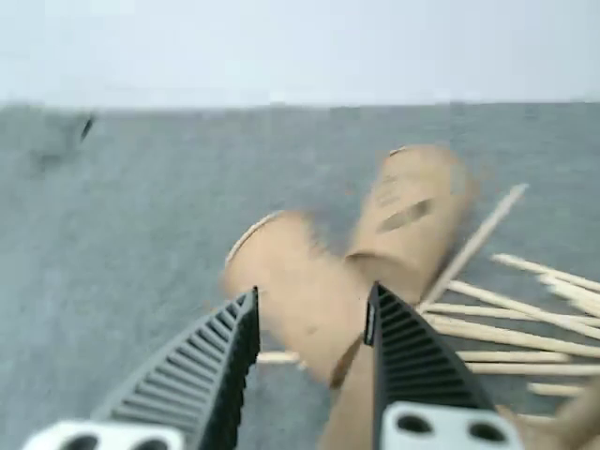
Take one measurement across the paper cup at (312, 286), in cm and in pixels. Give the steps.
Real size ~ 5.5 cm
Edges: (271, 331), (339, 258)
Size in pixels = sqrt((339 - 271)**2 + (331 - 258)**2) = 100 px
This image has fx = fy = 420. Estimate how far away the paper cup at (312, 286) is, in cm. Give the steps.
Depth = focal length * real size / size in pixels = 420 * 5.5 / 100 = 23.1 cm
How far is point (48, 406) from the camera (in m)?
0.253
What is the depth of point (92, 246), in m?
0.345
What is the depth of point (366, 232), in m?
0.262
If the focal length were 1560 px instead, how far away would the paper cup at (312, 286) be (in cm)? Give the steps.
Depth = focal length * real size / size in pixels = 1560 * 5.5 / 100 = 85.8 cm
